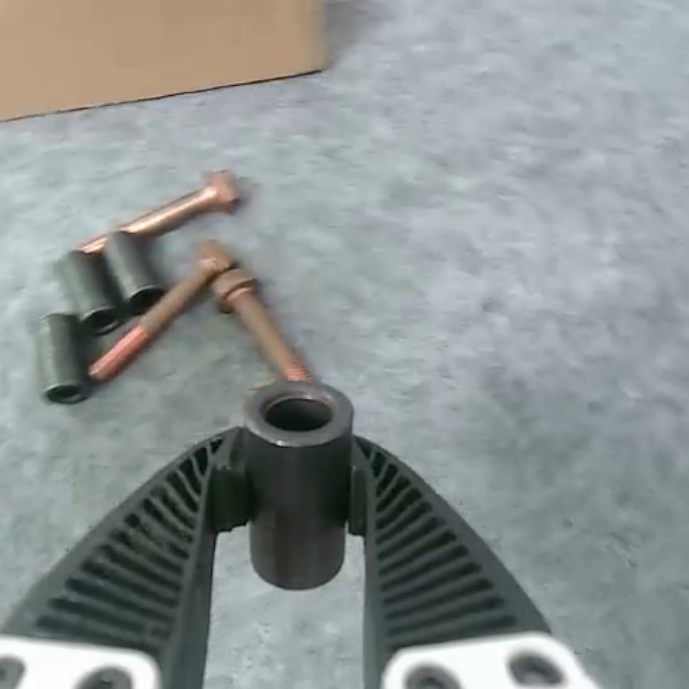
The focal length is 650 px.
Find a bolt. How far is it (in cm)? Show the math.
Pixel: (214, 259)
Edge pixels: (93, 378), (223, 249)
Span in the image = √((223 − 93)² + (378 − 249)²) = 183 px
Physical span ≈ 7.3 cm
Depth = focal length × physical span ÷ span in the image = 650 × 7.3 ÷ 183 = 25.9 cm
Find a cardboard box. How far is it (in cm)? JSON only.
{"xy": [13, 58], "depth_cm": 30.0}
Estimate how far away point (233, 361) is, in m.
0.259
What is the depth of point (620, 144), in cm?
27.4
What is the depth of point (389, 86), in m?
0.307
